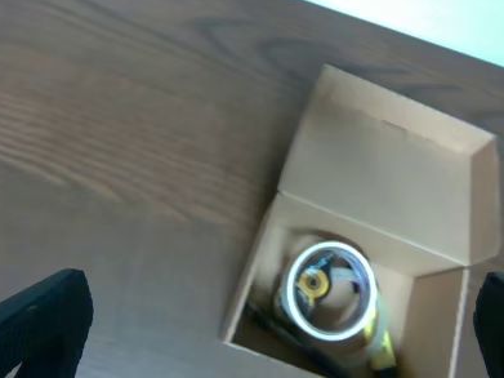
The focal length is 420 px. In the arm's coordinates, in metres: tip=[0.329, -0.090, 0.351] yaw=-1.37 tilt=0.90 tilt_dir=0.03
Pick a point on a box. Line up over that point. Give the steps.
Box: at (387, 189)
Spot straight below the gripper: (202, 323)
Gap right in the image ≈ 0.164 m
Gap up in the image ≈ 0.122 m
Image right, in the arm's axes = (cos(yaw), sin(yaw)) = (cos(-1.37), sin(-1.37)) = (0.199, -0.980)
Image up, in the arm's axes = (-sin(yaw), cos(yaw)) = (0.980, 0.199)
Move = gap right * image right + gap up * image up = 0.164 * (0.199, -0.980) + 0.122 * (0.980, 0.199) = (0.152, -0.136) m
Goal = tip + move = (0.329, -0.090) + (0.152, -0.136) = (0.481, -0.226) m
Length of the move = sqrt(0.152^2 + (-0.136)^2) = 0.204 m
Lined up to begin with (within 0.02 m)? 0.204 >= 0.02, so no
